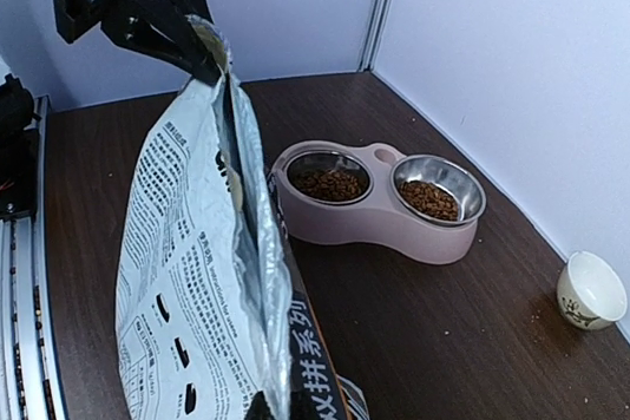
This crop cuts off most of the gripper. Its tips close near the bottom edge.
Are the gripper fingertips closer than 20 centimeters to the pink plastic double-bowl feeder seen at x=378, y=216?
nope
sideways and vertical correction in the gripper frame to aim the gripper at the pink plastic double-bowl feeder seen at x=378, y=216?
right: 12.3 centimeters; down: 13.6 centimeters
